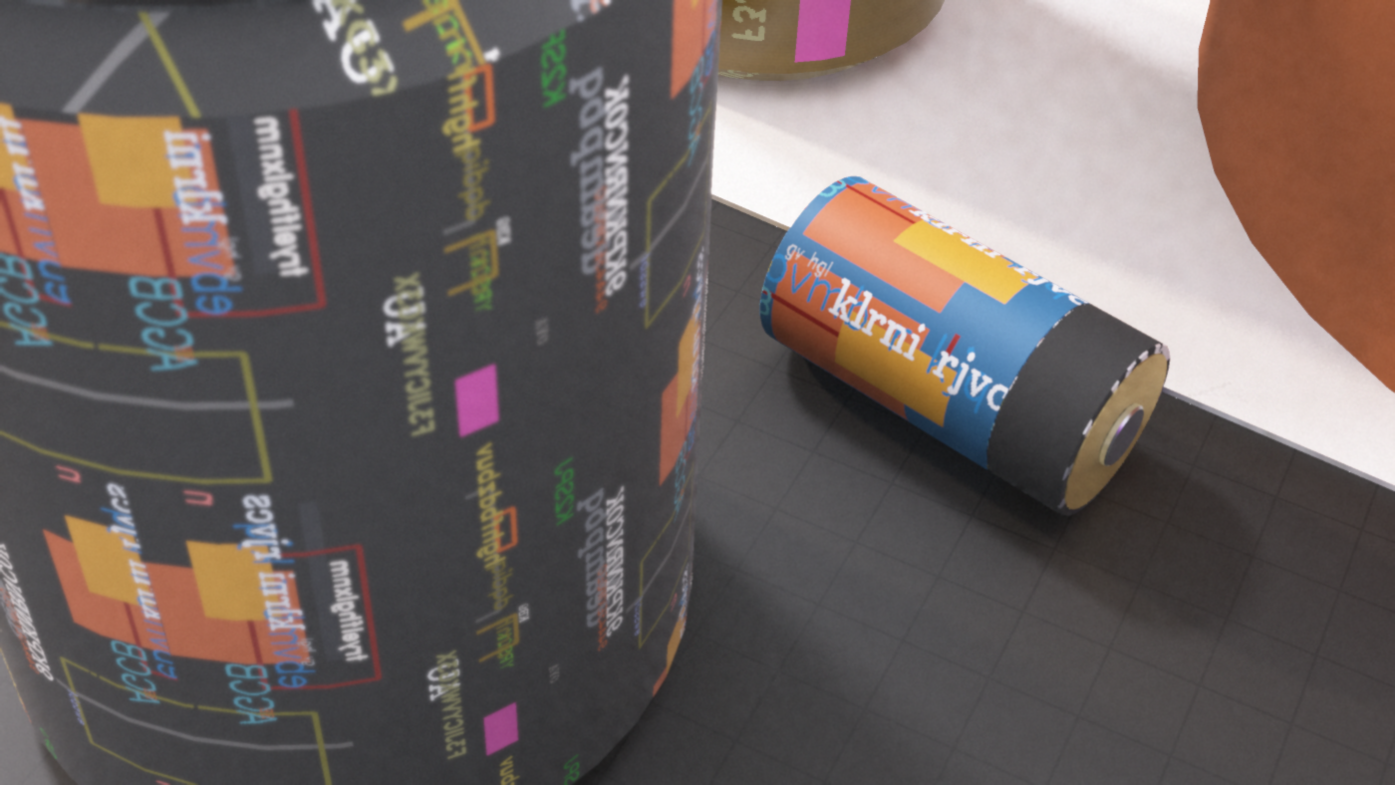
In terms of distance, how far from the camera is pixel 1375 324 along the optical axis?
269 mm

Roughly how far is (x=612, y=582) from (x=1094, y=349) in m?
0.077

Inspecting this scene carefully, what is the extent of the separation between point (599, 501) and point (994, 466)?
0.080 metres

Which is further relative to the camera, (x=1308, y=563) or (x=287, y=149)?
(x=1308, y=563)

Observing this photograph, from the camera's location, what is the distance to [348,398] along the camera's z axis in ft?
0.513

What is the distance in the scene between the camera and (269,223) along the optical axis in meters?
0.141

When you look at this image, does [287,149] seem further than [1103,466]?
No

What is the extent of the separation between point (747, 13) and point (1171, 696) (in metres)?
0.128

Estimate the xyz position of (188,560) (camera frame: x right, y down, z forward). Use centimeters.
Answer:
(-4.5, 1.5, 17.0)

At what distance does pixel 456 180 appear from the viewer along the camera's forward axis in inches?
5.70

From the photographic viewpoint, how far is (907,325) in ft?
0.814

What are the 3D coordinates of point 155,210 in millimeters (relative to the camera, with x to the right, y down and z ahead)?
(-40, -13, 139)

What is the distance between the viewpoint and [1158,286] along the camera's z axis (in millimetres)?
285

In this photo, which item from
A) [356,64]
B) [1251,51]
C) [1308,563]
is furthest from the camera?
[1251,51]

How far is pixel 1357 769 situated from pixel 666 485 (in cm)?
9.5

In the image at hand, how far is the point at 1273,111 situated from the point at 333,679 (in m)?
0.169

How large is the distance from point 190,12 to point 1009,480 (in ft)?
0.474

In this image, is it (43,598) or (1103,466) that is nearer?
(43,598)

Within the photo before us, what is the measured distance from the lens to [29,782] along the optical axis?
0.726ft

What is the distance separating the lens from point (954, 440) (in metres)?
0.251

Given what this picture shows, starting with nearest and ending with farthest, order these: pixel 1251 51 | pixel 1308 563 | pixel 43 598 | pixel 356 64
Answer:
pixel 356 64, pixel 43 598, pixel 1308 563, pixel 1251 51

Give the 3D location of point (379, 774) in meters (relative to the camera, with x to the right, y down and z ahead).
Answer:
(-0.033, 0.040, 0.197)

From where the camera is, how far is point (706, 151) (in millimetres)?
178
